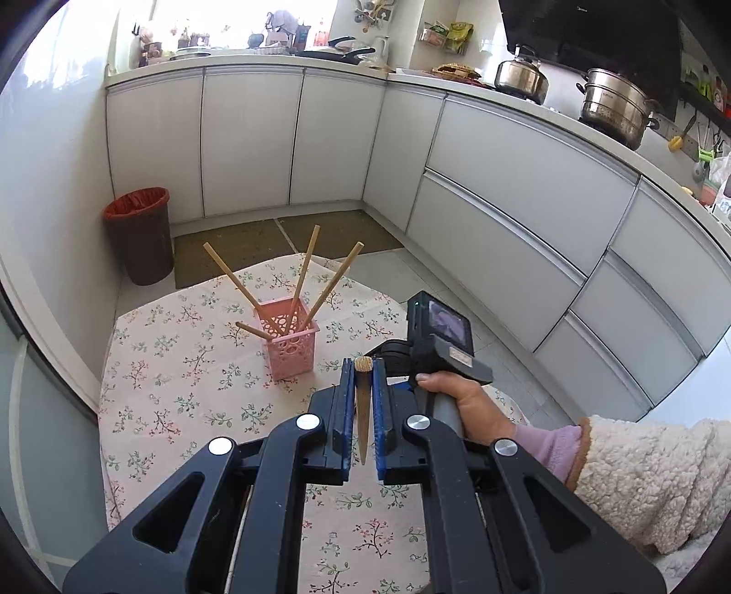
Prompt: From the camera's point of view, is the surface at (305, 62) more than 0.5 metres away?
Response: yep

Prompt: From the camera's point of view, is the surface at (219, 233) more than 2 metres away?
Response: nope

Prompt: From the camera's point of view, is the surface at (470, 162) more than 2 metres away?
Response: nope

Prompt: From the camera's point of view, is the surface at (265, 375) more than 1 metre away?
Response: nope

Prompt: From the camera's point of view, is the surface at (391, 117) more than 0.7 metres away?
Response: yep

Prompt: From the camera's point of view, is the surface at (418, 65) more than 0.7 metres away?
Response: yep

